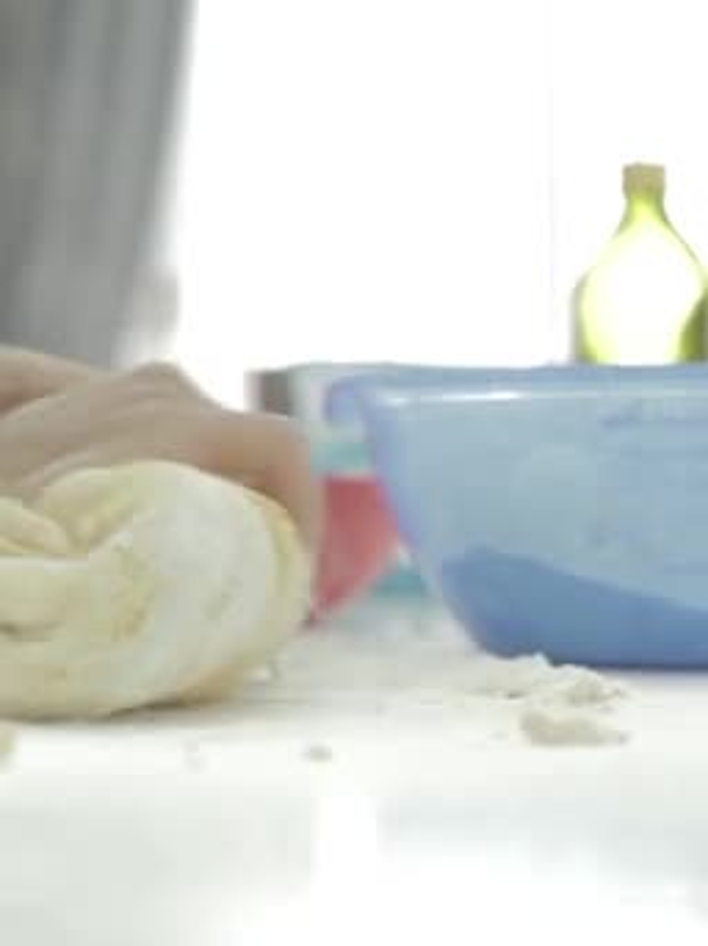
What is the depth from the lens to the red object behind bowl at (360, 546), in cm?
162.0
